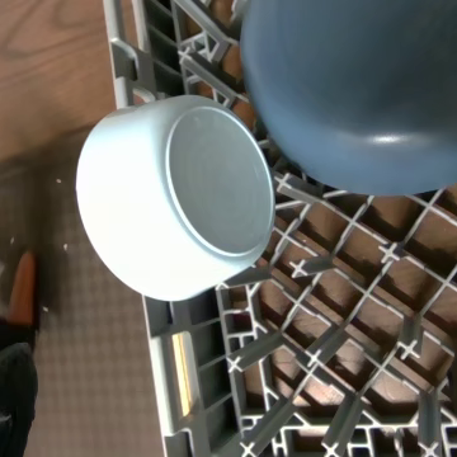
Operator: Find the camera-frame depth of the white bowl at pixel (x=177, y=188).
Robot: 7.3 in
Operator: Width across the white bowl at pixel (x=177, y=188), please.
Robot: 4.3 in
